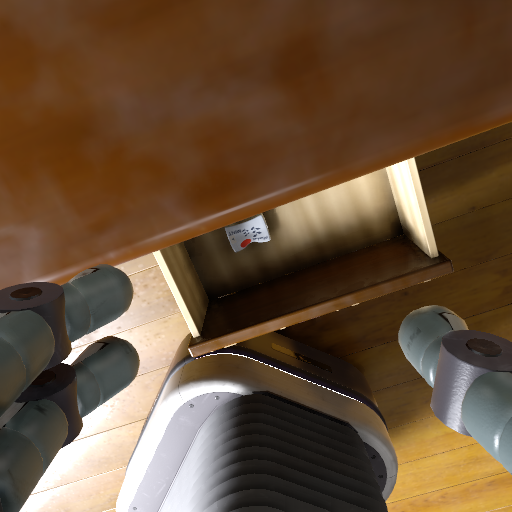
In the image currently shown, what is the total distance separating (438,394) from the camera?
104 millimetres

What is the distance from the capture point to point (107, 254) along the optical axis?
210mm

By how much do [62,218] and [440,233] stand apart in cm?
85.6

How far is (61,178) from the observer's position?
0.198 m

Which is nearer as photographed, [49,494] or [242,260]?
[242,260]

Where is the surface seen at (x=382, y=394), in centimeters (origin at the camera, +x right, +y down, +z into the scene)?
(30.7, 33.6, 104.8)

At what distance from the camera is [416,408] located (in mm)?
1061

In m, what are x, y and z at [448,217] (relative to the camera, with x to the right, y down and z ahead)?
(0.401, -0.080, 0.901)

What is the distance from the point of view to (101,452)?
1.113 m

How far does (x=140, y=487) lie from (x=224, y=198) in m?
0.796

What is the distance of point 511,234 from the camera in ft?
2.992

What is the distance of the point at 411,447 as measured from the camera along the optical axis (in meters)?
1.101

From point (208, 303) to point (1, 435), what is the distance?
2.449 ft

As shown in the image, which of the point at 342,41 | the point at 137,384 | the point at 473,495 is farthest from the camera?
the point at 473,495

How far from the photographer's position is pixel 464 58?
18.0cm

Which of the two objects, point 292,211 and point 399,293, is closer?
point 292,211

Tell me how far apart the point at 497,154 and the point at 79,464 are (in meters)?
1.229

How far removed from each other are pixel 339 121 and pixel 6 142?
5.83 inches

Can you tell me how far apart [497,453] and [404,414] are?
1.088 meters

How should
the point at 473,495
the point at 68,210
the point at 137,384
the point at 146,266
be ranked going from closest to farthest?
1. the point at 68,210
2. the point at 146,266
3. the point at 137,384
4. the point at 473,495

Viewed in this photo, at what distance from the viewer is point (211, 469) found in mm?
623

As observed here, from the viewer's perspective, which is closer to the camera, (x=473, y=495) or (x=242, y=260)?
(x=242, y=260)

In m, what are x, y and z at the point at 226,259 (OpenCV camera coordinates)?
(-0.055, 0.007, 0.811)
